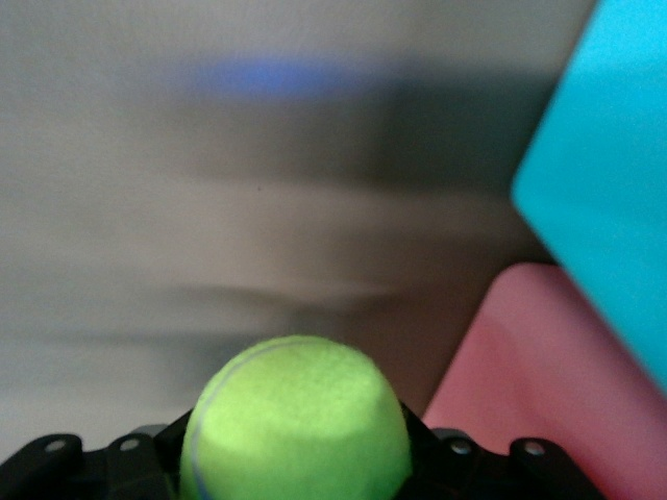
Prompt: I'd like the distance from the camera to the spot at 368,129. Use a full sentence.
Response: As far as I can tell, the spot at 368,129 is 12.0 cm from the camera.

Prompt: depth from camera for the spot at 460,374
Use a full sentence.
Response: The z-distance from the camera to the spot at 460,374 is 16.8 cm.

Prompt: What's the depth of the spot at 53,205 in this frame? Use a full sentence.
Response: The spot at 53,205 has a depth from the camera of 12.0 cm.

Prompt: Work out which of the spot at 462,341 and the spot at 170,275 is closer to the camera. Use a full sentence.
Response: Of the spot at 462,341 and the spot at 170,275, the shallower in depth is the spot at 170,275.

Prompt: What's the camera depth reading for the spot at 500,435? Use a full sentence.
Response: In this image, the depth of the spot at 500,435 is roughly 13.5 cm.

